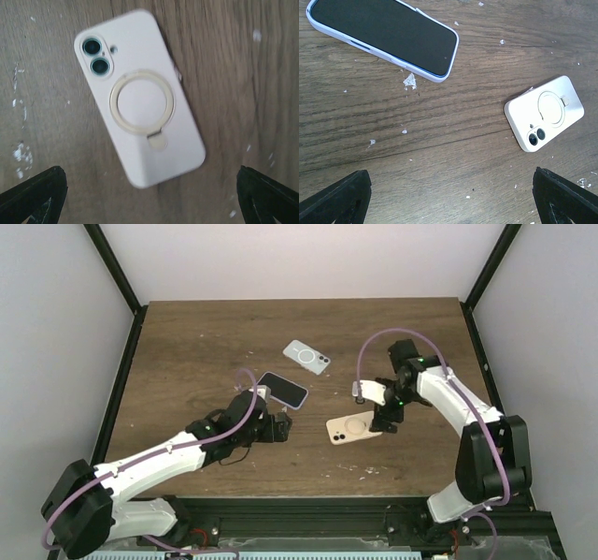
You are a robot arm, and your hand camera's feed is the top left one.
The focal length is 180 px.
the cream cased phone @ (140, 100) grip opening: 7.5cm
length of the cream cased phone @ (140, 100): 15.0cm
depth reading for the cream cased phone @ (140, 100): 16.1cm
distance from camera to the wooden table @ (238, 65): 17.3cm
